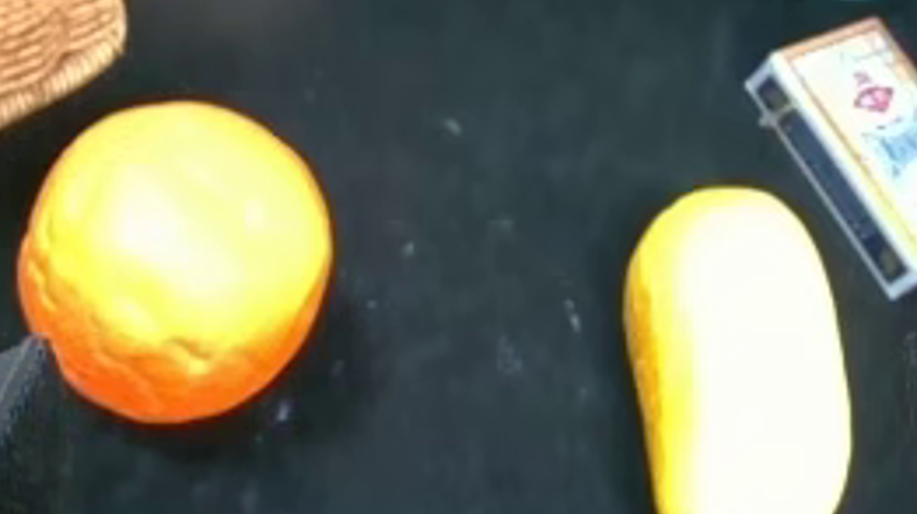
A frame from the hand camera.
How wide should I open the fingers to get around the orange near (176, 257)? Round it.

Just about 7 cm.

